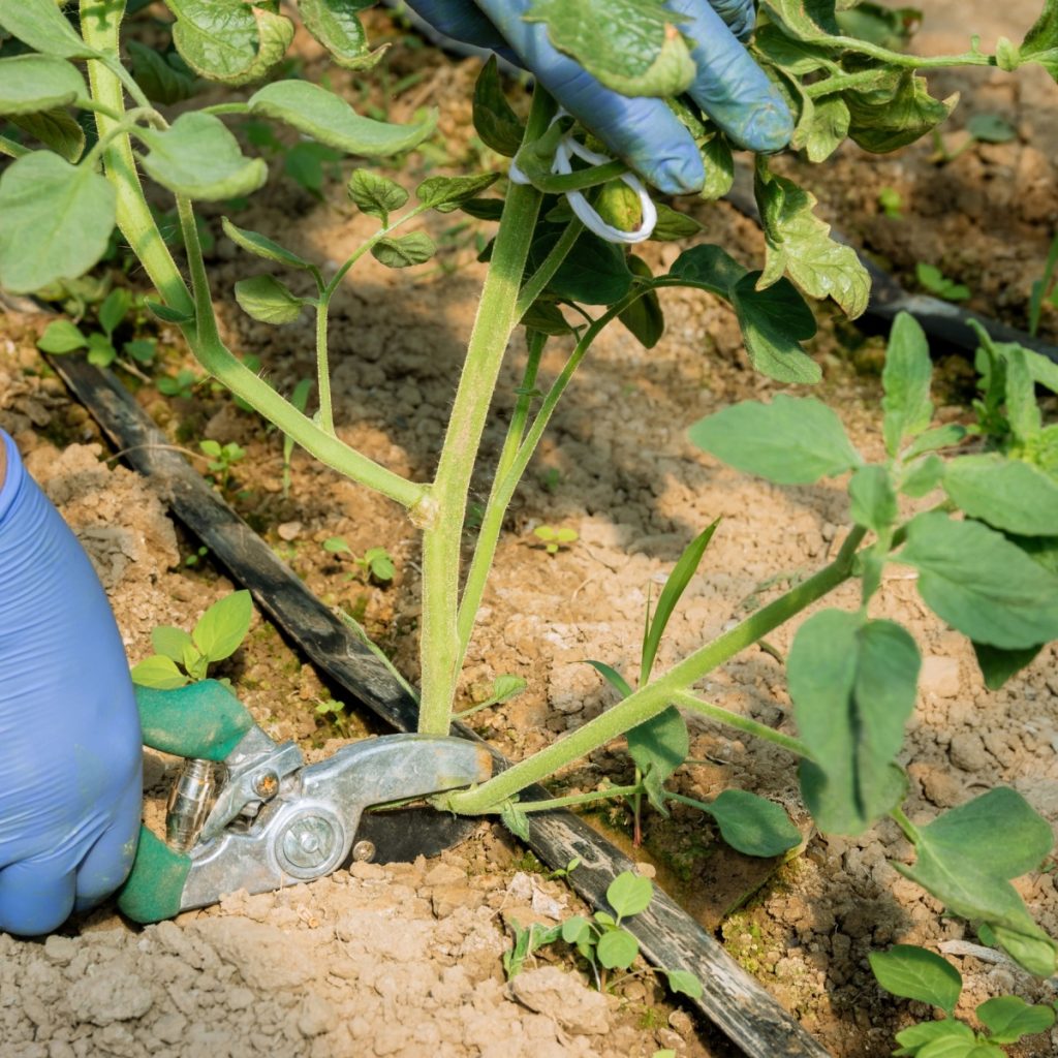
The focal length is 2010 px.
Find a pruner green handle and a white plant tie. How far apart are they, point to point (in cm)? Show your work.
Pruner green handle: at (189, 739), depth ≈ 66.6 cm
White plant tie: at (583, 203), depth ≈ 61.5 cm
Offset across the image ≈ 21.3 cm
Depth offset = 66.6 - 61.5 = 5.1 cm
Straight-line distance = √(offset across the image² + depth offset²) = √(21.3² + 5.1²) = 21.9 cm
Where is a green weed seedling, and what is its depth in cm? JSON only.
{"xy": [617, 938], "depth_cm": 65.7}
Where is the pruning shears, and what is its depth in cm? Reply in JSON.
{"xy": [279, 803], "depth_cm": 67.4}
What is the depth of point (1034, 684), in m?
0.780
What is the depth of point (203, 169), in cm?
53.7
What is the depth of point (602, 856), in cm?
69.6
